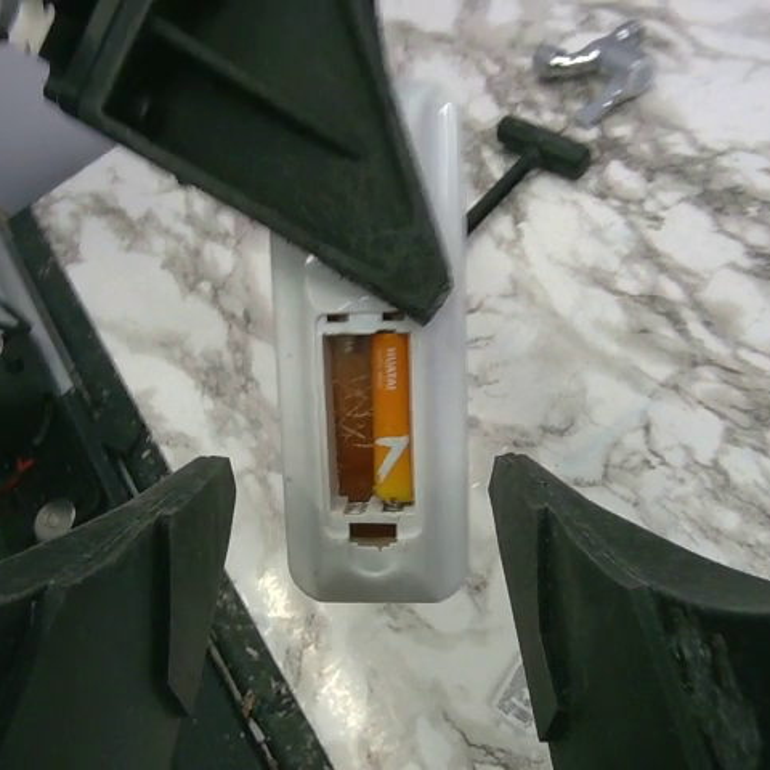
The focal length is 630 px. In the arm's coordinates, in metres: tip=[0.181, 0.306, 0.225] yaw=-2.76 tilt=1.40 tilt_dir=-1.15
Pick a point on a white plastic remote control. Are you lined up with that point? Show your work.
White plastic remote control: pixel (372, 565)
Spot straight below the gripper: (373, 487)
Gap right in the picture: about -0.002 m
Gap up in the picture: about -0.016 m
Picture right, in the arm's axes = (cos(yaw), sin(yaw)) = (cos(-2.76), sin(-2.76)) = (-0.928, -0.372)
Picture up, in the arm's axes = (-sin(yaw), cos(yaw)) = (0.372, -0.928)
Move = gap right * picture right + gap up * picture up = -0.002 * (-0.928, -0.372) + (-0.016) * (0.372, -0.928) = (-0.004, 0.016) m
Target = tip + move = (0.181, 0.306) + (-0.004, 0.016) = (0.177, 0.322) m
Length of the move = sqrt((-0.004)^2 + 0.016^2) = 0.016 m
Lined up (within 0.02 m)? 0.016 < 0.02, so yes
